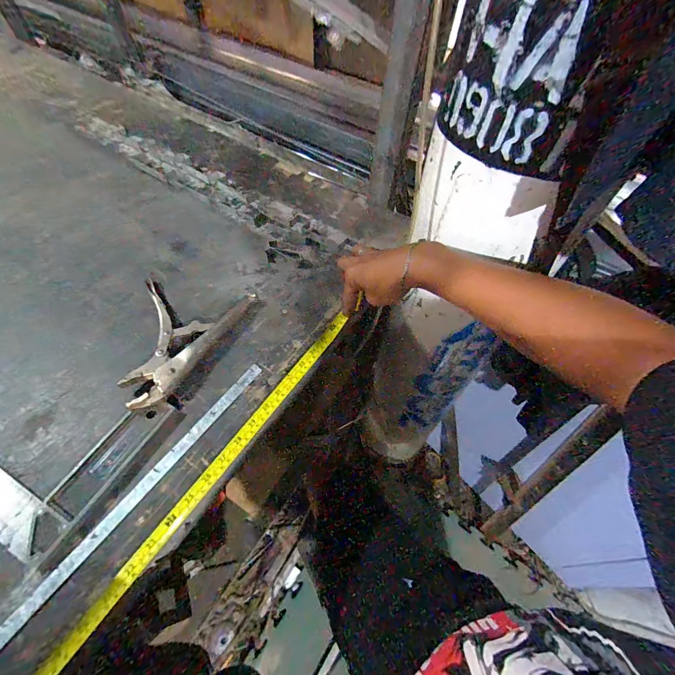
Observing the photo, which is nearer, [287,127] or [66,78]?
[66,78]

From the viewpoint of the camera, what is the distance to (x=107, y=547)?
1.099ft

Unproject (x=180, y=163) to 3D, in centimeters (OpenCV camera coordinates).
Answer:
(-32.3, -35.8, 67.6)

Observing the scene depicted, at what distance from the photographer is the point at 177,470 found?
14.77 inches

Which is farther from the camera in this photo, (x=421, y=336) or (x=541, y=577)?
(x=541, y=577)

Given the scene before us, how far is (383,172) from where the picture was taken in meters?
0.597

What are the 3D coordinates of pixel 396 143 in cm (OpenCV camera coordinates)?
(9.9, -32.7, 55.2)

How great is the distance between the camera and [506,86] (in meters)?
0.276

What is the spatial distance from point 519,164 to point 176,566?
110.5 centimetres

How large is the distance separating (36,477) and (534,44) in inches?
24.36

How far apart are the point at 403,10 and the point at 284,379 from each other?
20.03 inches

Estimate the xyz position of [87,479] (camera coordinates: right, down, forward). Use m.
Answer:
(-0.271, 0.154, 0.355)

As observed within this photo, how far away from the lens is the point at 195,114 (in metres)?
1.138

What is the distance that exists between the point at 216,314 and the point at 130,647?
406mm

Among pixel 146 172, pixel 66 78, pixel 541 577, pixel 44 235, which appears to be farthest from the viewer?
pixel 541 577

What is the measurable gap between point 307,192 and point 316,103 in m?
0.683

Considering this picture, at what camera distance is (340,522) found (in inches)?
41.04

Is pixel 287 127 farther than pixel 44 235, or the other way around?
pixel 287 127

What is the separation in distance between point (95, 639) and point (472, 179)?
0.628m

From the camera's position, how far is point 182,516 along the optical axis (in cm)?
35.6

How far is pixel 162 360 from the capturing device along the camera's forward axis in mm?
425

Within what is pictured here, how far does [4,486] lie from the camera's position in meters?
0.351

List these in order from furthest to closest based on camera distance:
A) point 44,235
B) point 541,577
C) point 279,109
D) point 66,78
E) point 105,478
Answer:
point 279,109
point 541,577
point 66,78
point 44,235
point 105,478
